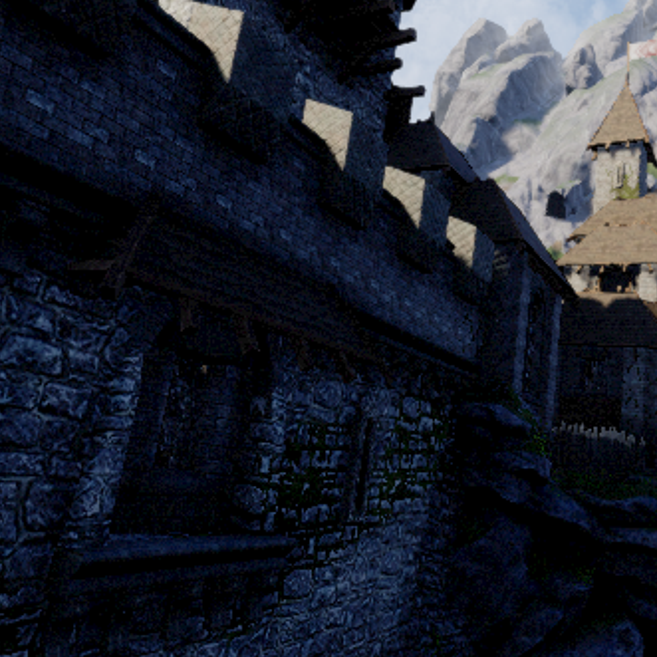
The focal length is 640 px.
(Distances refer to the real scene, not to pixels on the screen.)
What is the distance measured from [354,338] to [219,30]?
5.60m

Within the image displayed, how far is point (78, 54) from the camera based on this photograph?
7.78 meters

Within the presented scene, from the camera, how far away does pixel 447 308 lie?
53.3 feet

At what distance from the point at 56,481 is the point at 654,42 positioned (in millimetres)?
51776

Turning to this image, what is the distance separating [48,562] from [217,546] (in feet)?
7.65

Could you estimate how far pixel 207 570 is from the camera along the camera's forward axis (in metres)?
9.71

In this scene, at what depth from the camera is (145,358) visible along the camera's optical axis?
31.9ft

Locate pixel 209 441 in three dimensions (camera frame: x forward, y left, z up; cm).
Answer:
(1091, 195, -186)

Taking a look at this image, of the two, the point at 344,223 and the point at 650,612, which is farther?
the point at 650,612

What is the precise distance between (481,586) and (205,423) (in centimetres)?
1070

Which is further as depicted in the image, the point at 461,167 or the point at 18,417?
the point at 461,167

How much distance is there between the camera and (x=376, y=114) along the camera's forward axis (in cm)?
2431

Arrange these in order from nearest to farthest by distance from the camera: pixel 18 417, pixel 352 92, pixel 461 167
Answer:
pixel 18 417 < pixel 352 92 < pixel 461 167

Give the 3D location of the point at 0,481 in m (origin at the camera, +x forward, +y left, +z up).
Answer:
(7.72, 3.75, -1.74)

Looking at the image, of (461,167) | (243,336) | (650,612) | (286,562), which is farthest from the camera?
(461,167)

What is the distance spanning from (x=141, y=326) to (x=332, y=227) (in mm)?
4452

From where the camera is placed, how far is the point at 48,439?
8.15 meters

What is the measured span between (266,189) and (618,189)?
39.5m

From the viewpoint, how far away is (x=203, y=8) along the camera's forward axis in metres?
9.87

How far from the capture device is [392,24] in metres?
20.8

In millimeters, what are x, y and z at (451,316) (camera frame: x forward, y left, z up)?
(16442, -3264, 345)

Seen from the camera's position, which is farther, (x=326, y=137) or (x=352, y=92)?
(x=352, y=92)

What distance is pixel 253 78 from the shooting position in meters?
9.47
